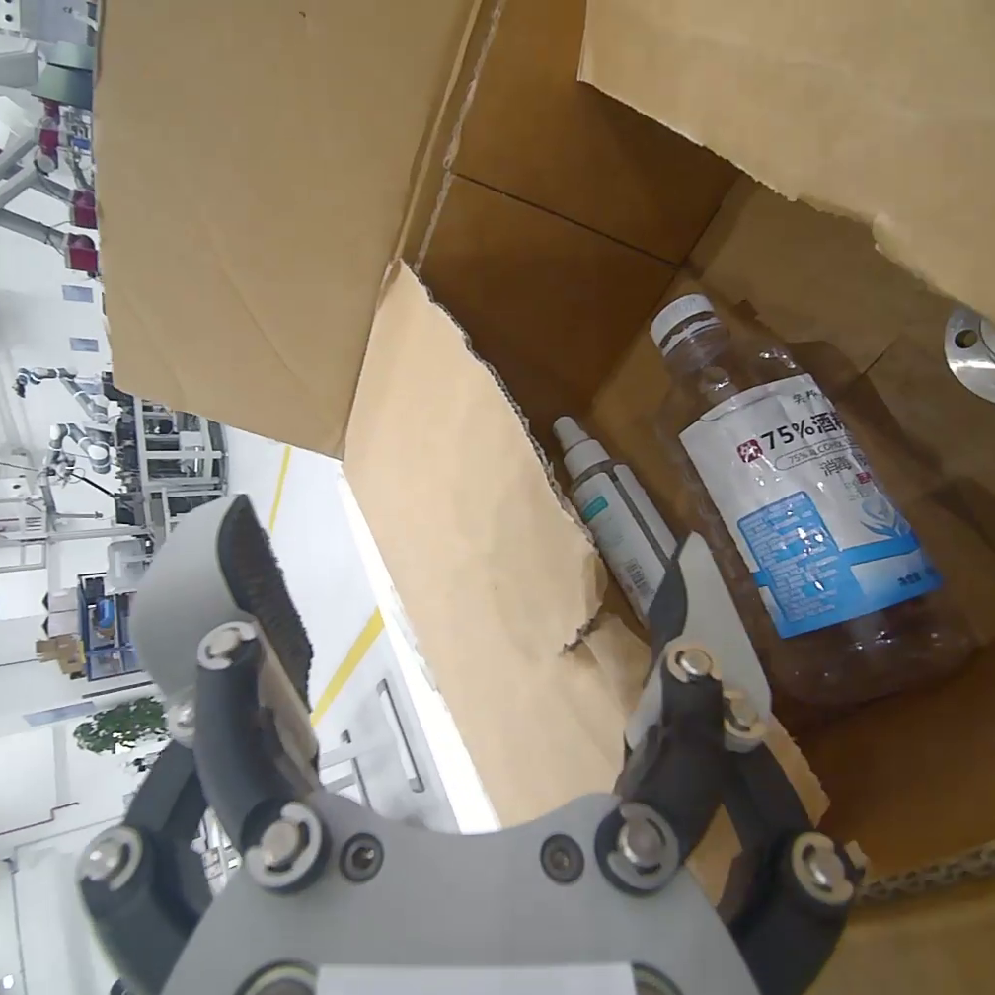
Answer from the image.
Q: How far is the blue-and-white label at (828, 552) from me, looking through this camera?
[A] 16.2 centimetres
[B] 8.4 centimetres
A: [A]
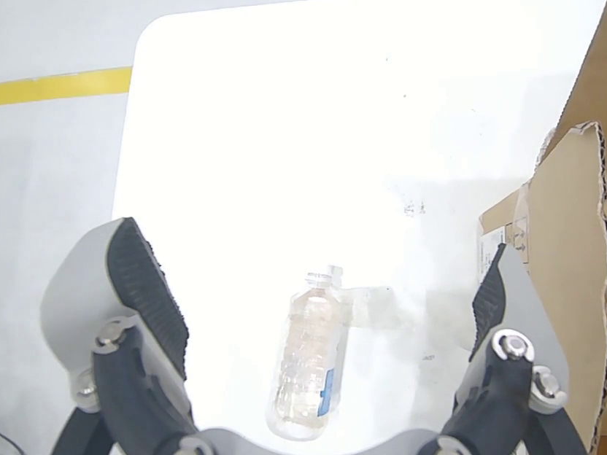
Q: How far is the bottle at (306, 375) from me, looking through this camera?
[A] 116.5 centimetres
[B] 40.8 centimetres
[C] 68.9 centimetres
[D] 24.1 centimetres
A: [B]
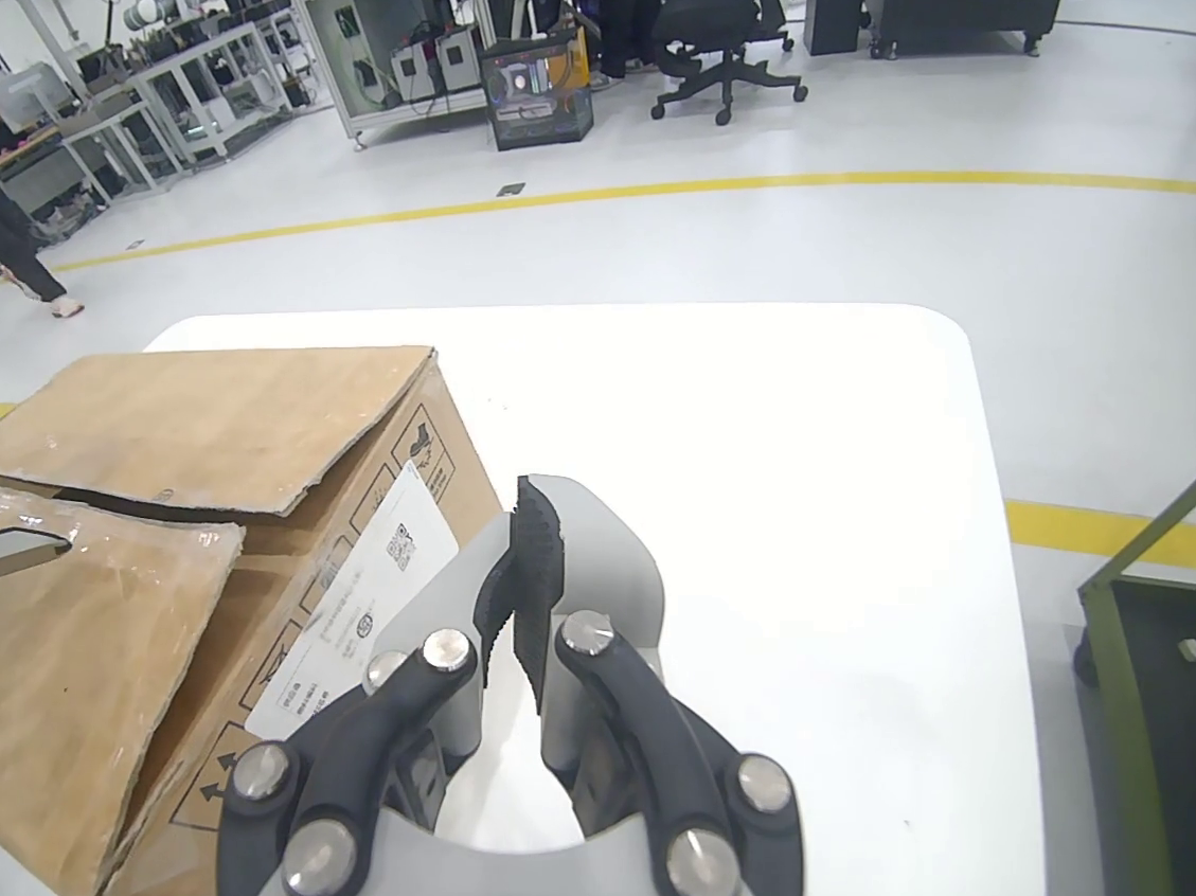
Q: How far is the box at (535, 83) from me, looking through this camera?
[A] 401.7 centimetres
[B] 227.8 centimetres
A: [B]
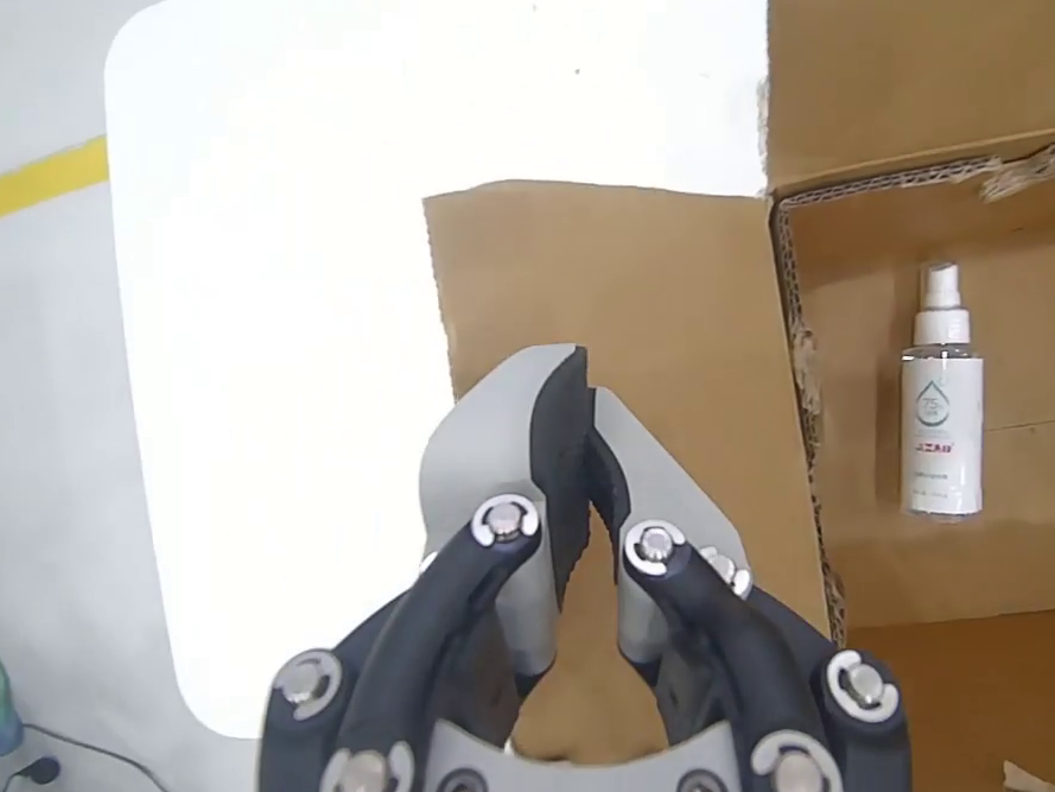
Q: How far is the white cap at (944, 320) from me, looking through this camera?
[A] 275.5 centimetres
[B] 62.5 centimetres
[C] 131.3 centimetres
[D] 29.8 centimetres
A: [D]
